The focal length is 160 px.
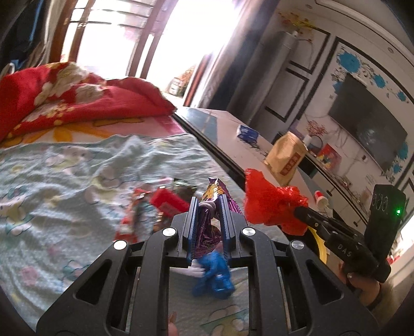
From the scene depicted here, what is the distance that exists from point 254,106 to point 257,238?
232.1cm

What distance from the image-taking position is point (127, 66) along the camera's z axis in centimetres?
121.0

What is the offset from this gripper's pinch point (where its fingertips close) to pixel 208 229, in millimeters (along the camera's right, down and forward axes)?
(1, 13, -20)

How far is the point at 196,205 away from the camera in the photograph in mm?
108

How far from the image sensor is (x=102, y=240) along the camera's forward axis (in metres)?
0.168

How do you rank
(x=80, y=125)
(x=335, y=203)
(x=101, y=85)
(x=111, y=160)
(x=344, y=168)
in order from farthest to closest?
(x=344, y=168) → (x=335, y=203) → (x=101, y=85) → (x=80, y=125) → (x=111, y=160)

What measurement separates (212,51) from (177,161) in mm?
1855

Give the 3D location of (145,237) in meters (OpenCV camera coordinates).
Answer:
(-0.091, 0.107, 0.204)

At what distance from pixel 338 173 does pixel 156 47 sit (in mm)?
2750

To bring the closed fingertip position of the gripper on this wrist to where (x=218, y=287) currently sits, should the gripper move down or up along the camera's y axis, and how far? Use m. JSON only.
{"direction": "down", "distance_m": 0.120}

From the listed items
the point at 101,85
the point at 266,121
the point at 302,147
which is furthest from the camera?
the point at 266,121

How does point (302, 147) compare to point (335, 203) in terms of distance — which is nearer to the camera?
point (302, 147)

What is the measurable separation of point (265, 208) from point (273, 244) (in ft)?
0.342

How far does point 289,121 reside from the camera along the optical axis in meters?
2.135

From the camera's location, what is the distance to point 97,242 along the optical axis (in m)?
0.162

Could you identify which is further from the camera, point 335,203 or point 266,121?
point 266,121

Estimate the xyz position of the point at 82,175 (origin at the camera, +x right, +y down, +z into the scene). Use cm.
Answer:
(-22.7, 1.9, 22.6)

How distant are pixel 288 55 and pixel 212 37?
108.8 centimetres

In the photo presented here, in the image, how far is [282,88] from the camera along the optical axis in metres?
2.067

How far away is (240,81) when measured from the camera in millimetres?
1950

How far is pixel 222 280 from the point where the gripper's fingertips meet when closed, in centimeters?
12.4

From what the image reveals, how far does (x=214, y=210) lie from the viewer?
0.377 ft

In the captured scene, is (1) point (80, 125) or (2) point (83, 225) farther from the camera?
(1) point (80, 125)

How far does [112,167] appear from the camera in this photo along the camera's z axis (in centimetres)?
25.2

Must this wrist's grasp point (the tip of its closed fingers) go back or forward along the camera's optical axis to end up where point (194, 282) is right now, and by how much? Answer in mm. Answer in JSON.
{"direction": "forward", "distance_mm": 45}

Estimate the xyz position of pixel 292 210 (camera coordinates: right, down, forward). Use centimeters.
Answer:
(11.8, 6.3, 19.4)

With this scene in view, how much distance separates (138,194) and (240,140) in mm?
894
